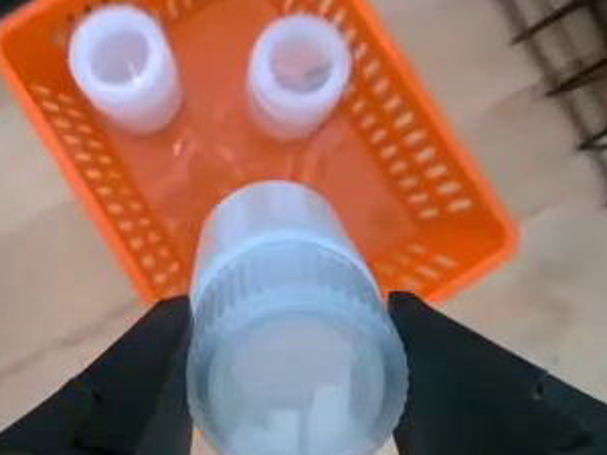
Operator: I'm wondering how far the point at x=185, y=5 is from the point at x=211, y=53. I need it in centimeters. Digits only.
Robot: 2.2
Operator: I'm wondering how far the point at x=429, y=395 is from the point at x=593, y=33. I need it in centimeters. Digits only.
Robot: 24.0
Operator: I'm wondering how far the point at x=75, y=122 is from the point at x=83, y=451. I need it in centimeters. Digits only.
Robot: 19.5
Operator: What is the distance between the camera and the point at x=185, y=5, in centimeters? Digits only.
Robot: 24.6
